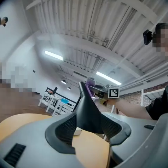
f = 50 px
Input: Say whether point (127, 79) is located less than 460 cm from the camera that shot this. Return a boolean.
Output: true
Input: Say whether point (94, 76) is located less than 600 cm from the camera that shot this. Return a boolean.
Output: true
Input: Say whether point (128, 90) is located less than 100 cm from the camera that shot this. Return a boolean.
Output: false
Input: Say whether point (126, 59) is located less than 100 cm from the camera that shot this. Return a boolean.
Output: false
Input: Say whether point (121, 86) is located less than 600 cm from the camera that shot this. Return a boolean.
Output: true
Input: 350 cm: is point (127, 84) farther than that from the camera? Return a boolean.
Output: false
